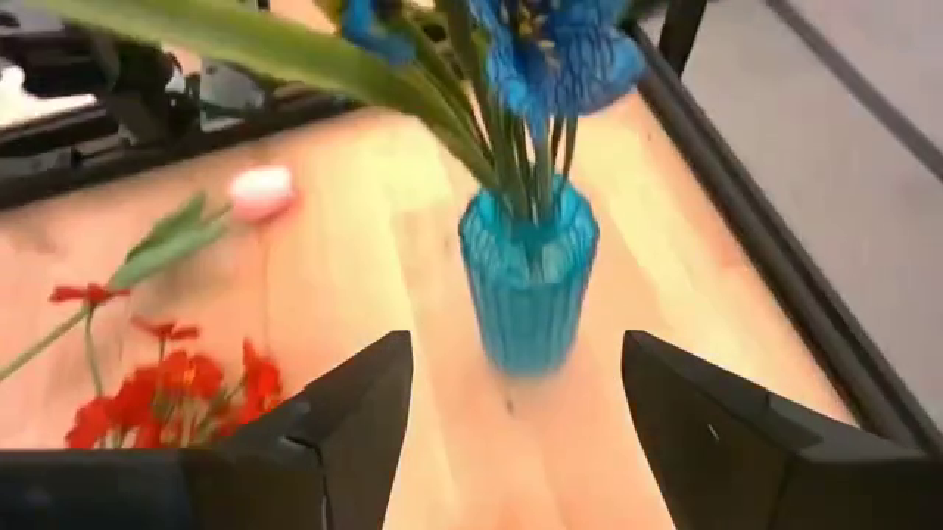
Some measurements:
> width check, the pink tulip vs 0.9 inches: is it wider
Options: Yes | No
Yes
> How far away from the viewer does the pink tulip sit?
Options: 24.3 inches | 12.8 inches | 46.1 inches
12.8 inches
